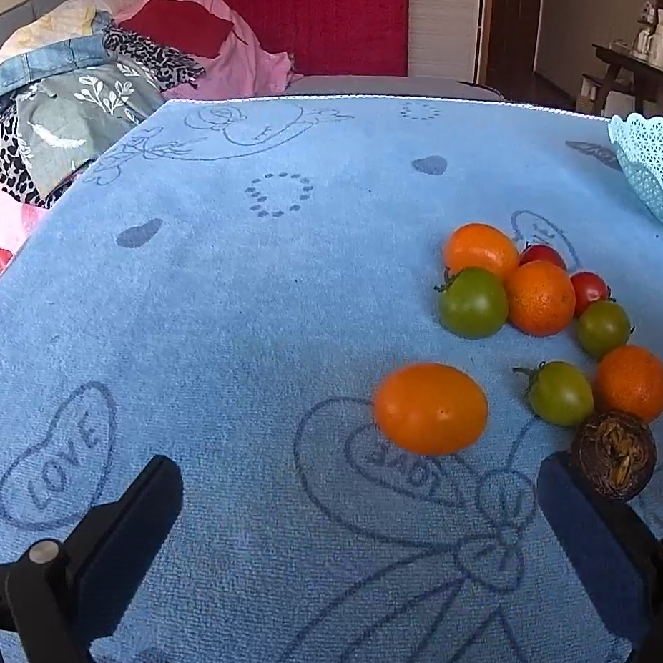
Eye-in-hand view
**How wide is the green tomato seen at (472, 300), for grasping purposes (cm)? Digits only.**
3.4

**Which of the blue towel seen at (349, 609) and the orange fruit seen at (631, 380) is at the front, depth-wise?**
blue towel

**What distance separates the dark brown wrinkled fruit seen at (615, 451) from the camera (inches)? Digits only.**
5.9

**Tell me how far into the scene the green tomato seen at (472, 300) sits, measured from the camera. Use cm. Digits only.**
20.4

